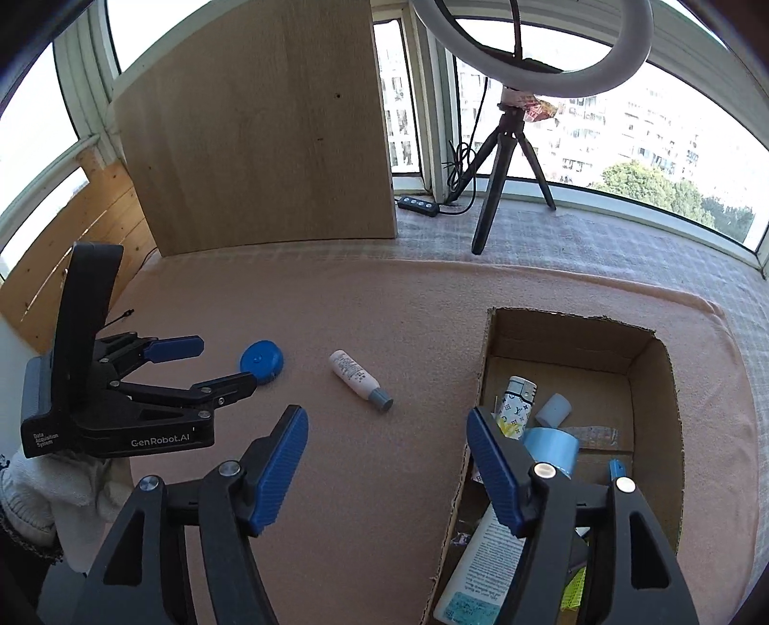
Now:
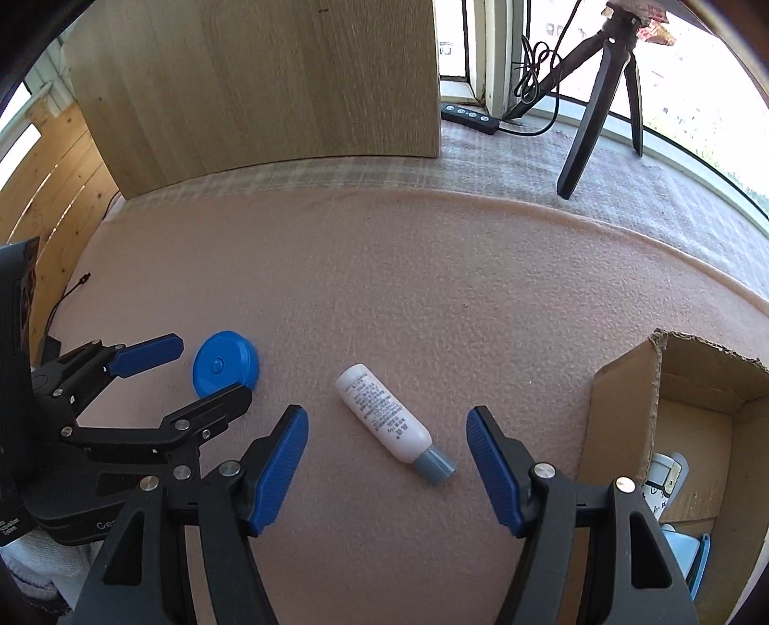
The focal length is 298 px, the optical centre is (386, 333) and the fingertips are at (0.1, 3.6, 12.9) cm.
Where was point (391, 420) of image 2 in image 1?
[356, 373]
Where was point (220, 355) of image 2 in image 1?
[260, 353]
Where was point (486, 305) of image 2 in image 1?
[414, 320]
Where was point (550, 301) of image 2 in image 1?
[454, 315]
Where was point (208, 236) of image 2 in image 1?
[244, 288]
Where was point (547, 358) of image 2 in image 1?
[451, 345]
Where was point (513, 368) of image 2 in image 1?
[429, 351]
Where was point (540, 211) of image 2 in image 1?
[455, 265]
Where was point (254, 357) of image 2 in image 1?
[281, 355]
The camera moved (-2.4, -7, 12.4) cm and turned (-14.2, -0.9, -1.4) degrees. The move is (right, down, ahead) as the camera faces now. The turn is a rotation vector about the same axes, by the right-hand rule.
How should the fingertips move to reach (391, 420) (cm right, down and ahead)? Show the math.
Match in image 1: (356, 373)
Lens distortion: small
Without the rotation = (356, 373) rotated by (14.2, 0.9, 1.4) degrees = (361, 298)
Shift in y = 298 - 420 = -122 px
Pixels from centre = 298 - 333 = -35 px
Depth = (focal length * move down - pixels from centre * move ahead) / shift = (298 * (-7) - (-35) * 12.4) / (-122) = (-2086 - (-434)) / (-122) = -1652 / (-122) = 13.5 cm
Right of the camera = (x - centre x) * depth / focal length = (391 - 386) * 13.5 / 298 = 0.2 cm
Down from the camera = (y - centre y) * depth / focal length = (420 - 333) * 13.5 / 298 = 3.9 cm
Offset = (right, down, depth) - fingertips = (0.2, 3.9, 13.5) - (0.1, 3.6, 12.9) = (0.1, 0.3, 0.6) cm
If I closed now, would that point be between the fingertips? maybe
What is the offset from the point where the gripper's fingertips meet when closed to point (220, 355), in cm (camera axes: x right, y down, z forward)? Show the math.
Match in image 1: (260, 353)
Lens distortion: large, but it has little effect on this depth
Without the rotation = (260, 353) rotated by (14.2, 0.9, 1.4) degrees = (264, 276)
Shift in y = 276 - 355 = -79 px
Pixels from centre = 276 - 333 = -57 px
Depth = (focal length * move down - pixels from centre * move ahead) / shift = (298 * (-7) - (-57) * 12.4) / (-79) = (-2086 - (-706.8)) / (-79) = -1379.2 / (-79) = 17.5 cm
Right of the camera ≈ -11.0 cm
Down from the camera ≈ 1.4 cm
Offset = (right, down, depth) - fingertips = (-11.0, 1.4, 17.5) - (0.1, 3.6, 12.9) = (-11.1, -2.2, 4.6) cm
If I closed now, would that point be between the fingertips? no
